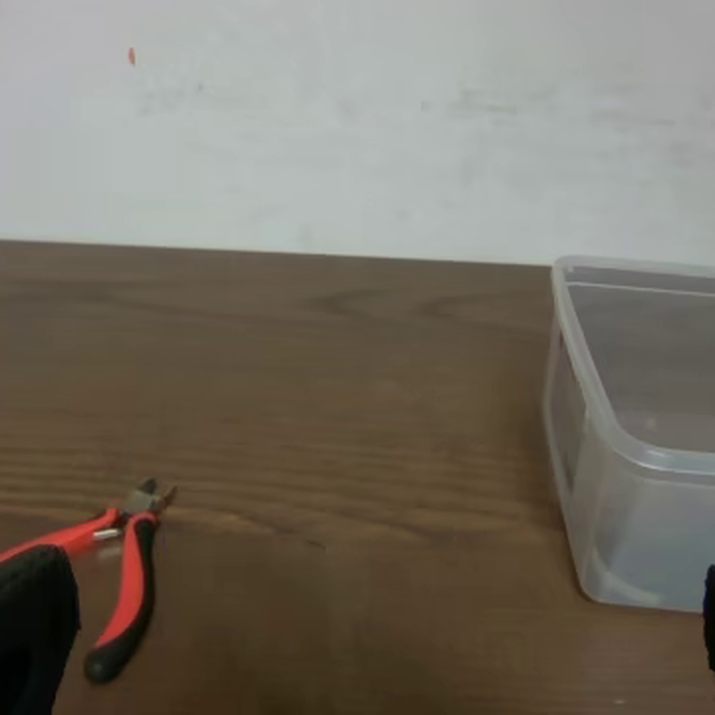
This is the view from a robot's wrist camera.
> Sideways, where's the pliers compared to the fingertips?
12.3 centimetres left
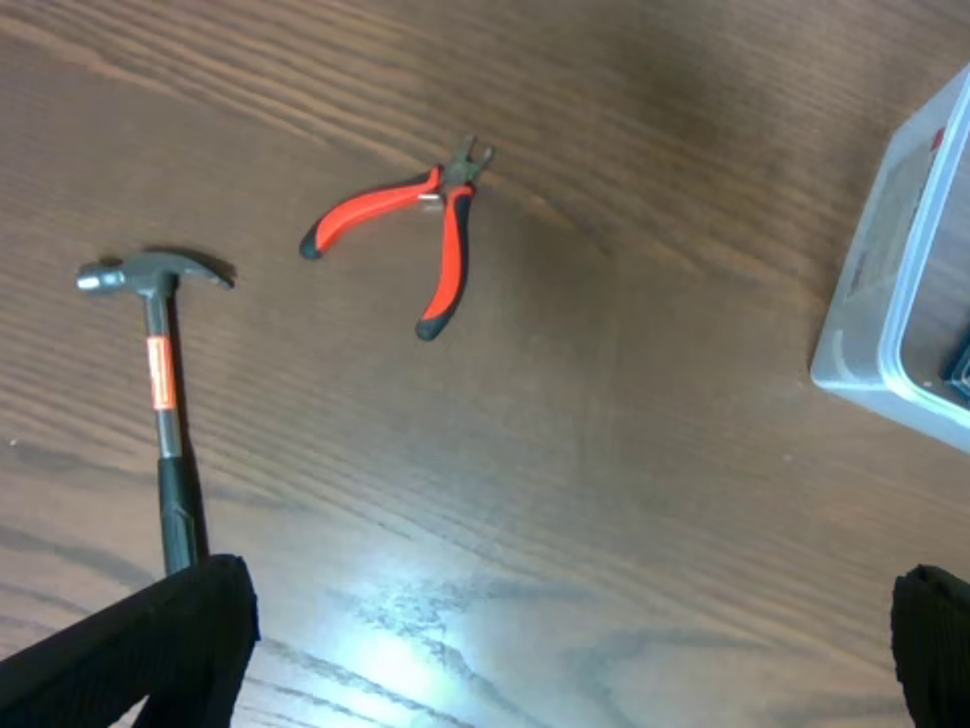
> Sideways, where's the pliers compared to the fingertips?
7.0 centimetres left
